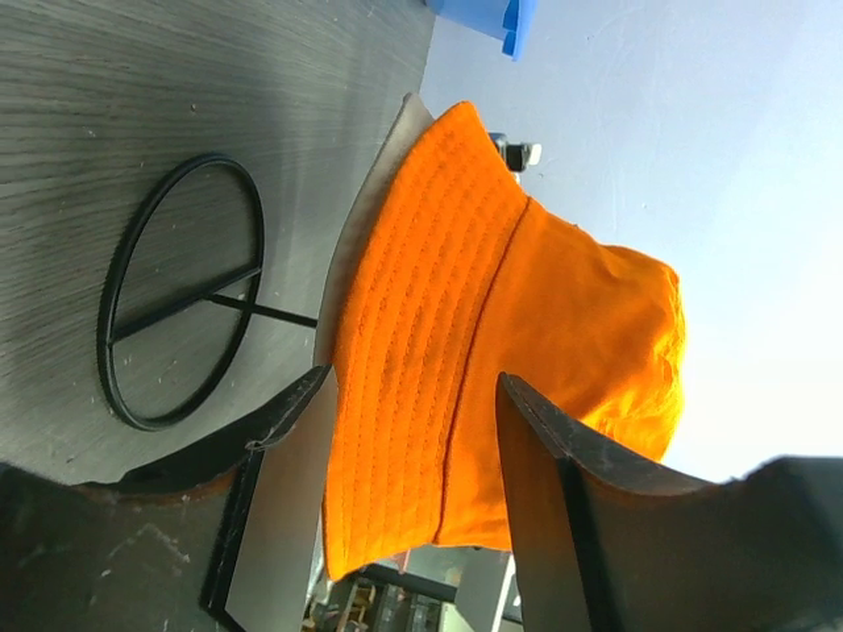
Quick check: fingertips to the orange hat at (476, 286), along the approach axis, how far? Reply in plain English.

The approach depth from the fingertips to the orange hat is about 5 cm.

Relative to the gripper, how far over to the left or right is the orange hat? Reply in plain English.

Laterally, the orange hat lies away from the gripper tips by 2 cm to the right.

